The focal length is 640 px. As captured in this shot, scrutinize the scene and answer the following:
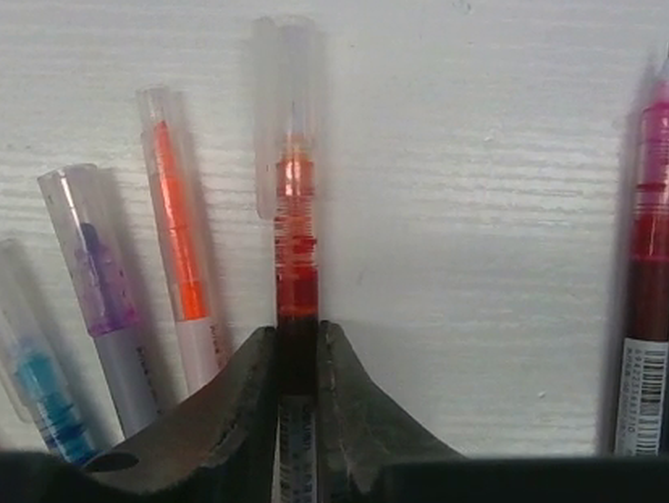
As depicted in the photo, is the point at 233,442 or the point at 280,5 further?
the point at 280,5

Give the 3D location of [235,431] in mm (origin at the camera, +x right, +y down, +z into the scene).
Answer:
(-14, 25, 87)

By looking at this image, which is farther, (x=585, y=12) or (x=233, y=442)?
(x=585, y=12)

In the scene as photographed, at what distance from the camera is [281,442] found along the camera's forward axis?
0.14 meters

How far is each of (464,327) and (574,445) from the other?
3.7 cm

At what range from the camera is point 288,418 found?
0.474 feet

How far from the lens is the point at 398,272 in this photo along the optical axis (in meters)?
0.15

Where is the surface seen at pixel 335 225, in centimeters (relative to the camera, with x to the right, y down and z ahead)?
(0.0, -0.6, 14.6)

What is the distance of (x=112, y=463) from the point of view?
0.07 m

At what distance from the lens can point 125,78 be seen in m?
0.15

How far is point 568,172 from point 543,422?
57 mm

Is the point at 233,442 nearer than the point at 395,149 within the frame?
Yes

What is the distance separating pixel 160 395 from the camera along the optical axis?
149 millimetres

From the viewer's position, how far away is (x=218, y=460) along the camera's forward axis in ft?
0.24

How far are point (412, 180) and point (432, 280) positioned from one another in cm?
2.3

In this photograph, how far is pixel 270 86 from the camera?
0.14 m

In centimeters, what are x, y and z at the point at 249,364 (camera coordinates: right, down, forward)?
(-1.6, 2.1, 11.7)

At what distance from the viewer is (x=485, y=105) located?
0.470 feet

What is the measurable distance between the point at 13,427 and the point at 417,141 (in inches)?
4.67

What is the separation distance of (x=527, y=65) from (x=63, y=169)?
10.8 cm

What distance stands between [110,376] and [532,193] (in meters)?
0.10
